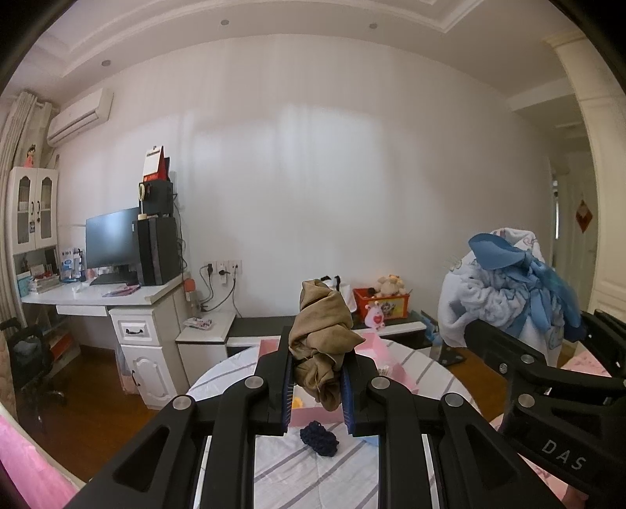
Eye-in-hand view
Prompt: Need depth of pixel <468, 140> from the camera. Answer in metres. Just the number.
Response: 1.646

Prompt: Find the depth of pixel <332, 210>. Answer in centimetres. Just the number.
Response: 169.9

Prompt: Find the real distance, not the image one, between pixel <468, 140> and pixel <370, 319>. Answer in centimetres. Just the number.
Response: 182.1

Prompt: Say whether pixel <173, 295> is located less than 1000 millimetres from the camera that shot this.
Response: no

